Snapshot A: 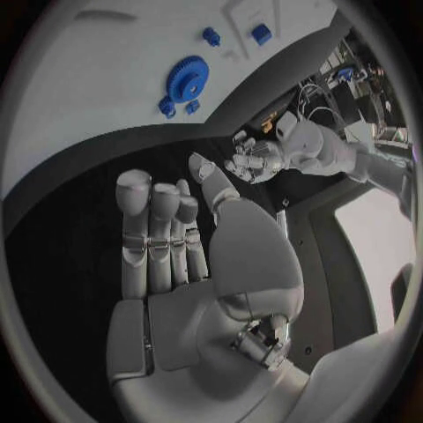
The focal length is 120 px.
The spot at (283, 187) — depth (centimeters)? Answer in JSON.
{"estimate_cm": 231}

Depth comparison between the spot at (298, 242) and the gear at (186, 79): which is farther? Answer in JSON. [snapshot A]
{"estimate": "spot at (298, 242)"}

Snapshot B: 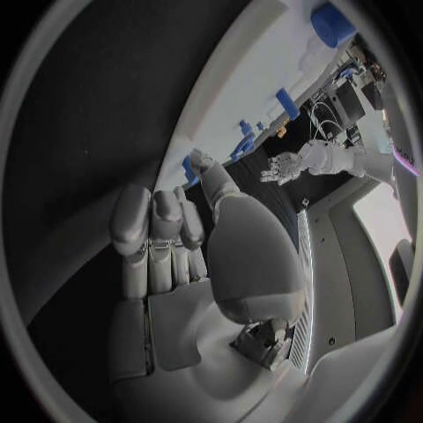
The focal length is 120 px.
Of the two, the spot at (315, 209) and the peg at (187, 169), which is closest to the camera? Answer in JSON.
{"estimate": "peg at (187, 169)"}

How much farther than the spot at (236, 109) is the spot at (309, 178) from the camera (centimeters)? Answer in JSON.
{"estimate_cm": 185}

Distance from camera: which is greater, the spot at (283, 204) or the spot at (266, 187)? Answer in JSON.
{"estimate": "spot at (283, 204)"}

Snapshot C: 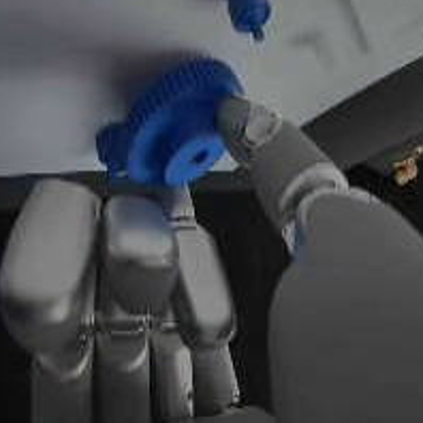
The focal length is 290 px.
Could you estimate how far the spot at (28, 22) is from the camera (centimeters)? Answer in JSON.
{"estimate_cm": 7}

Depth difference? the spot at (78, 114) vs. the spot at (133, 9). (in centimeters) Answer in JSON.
{"estimate_cm": 4}

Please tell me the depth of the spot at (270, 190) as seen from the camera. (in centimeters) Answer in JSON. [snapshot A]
{"estimate_cm": 246}

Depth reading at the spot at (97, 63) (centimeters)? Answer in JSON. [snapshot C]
{"estimate_cm": 10}

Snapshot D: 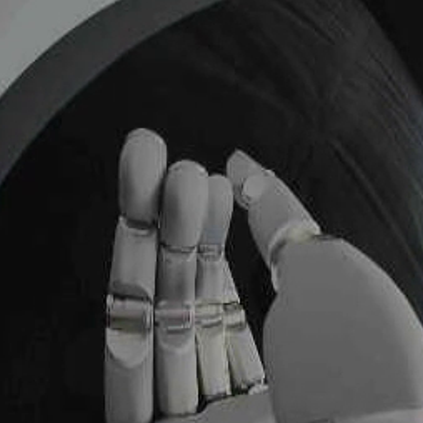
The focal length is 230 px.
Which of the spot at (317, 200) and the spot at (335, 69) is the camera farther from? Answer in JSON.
{"estimate": "spot at (335, 69)"}

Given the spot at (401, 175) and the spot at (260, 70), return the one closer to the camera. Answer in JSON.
{"estimate": "spot at (260, 70)"}

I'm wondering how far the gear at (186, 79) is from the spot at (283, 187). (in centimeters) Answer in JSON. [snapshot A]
{"estimate_cm": 278}

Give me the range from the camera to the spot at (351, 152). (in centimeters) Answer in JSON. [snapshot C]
{"estimate_cm": 44}

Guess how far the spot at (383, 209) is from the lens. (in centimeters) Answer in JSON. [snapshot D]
{"estimate_cm": 91}

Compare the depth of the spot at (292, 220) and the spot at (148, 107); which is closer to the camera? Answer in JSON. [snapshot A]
{"estimate": "spot at (148, 107)"}

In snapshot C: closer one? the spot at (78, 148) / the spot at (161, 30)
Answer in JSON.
{"estimate": "spot at (161, 30)"}

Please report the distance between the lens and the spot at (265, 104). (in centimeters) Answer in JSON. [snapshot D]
{"estimate_cm": 82}

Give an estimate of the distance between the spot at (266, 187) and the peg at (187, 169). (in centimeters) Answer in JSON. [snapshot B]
{"estimate_cm": 175}

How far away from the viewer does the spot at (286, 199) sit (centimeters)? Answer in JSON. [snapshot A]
{"estimate_cm": 240}

